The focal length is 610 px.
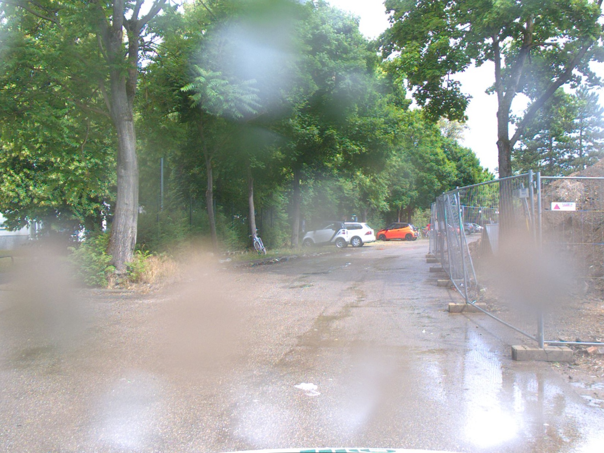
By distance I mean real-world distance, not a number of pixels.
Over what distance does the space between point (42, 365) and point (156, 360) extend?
120 centimetres

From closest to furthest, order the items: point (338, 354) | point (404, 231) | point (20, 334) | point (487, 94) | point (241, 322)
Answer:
point (338, 354), point (20, 334), point (241, 322), point (487, 94), point (404, 231)

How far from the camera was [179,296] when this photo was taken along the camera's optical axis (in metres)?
12.6

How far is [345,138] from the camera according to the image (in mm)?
27034

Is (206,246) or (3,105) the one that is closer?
(3,105)

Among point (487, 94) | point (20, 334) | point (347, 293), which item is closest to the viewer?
point (20, 334)

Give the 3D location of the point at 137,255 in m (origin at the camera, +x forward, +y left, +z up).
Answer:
(14.81, 3.97, -0.67)

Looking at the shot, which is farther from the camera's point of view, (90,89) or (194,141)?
(194,141)

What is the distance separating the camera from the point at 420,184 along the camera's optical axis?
206 ft

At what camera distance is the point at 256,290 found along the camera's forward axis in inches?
531

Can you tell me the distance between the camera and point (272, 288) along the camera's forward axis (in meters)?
13.7

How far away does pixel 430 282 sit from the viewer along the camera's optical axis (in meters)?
14.2

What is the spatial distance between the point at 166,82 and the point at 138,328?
10.1 metres

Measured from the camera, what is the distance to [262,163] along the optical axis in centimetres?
2342

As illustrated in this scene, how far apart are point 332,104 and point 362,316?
56.5ft

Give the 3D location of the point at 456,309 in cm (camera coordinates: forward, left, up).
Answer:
(1016, -259, -133)

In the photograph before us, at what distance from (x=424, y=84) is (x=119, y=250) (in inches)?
326

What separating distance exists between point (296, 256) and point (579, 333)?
17.2 meters

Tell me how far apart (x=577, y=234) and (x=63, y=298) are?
45.5 ft

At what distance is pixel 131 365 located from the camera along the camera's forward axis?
659 cm

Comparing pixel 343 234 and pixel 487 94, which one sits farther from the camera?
pixel 343 234

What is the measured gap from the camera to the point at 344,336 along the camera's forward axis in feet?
27.0

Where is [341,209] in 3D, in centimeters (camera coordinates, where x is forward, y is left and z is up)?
(4544, -290, 123)
